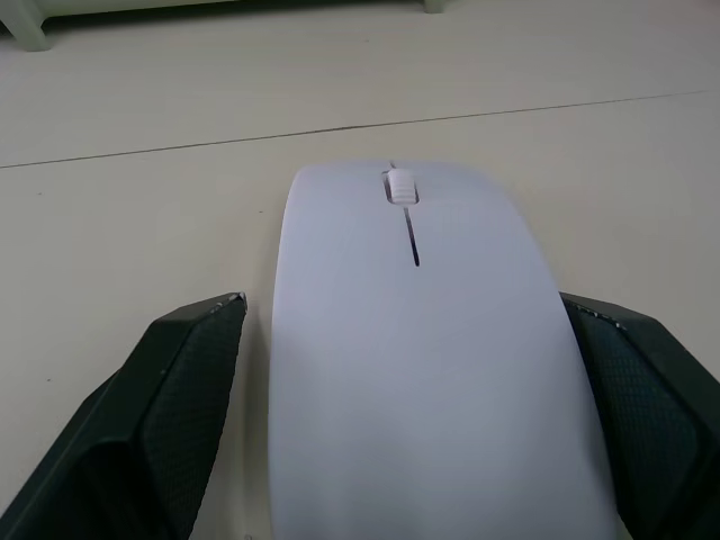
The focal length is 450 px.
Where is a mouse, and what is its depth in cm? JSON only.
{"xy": [433, 413], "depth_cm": 7.2}
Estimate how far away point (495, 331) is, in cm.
8.2
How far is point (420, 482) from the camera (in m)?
0.068
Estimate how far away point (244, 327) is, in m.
0.104
